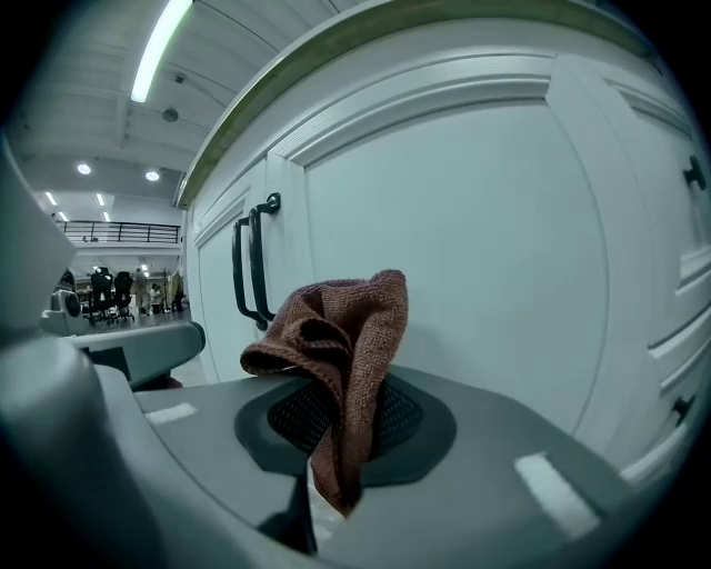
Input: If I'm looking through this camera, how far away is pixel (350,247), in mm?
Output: 109 mm
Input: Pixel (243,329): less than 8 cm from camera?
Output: No
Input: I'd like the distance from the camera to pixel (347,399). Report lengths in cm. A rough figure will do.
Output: 8 cm
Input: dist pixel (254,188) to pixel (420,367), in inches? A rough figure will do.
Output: 9 in
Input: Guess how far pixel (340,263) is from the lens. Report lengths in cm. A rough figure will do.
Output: 11 cm
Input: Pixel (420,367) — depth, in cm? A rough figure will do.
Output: 9 cm
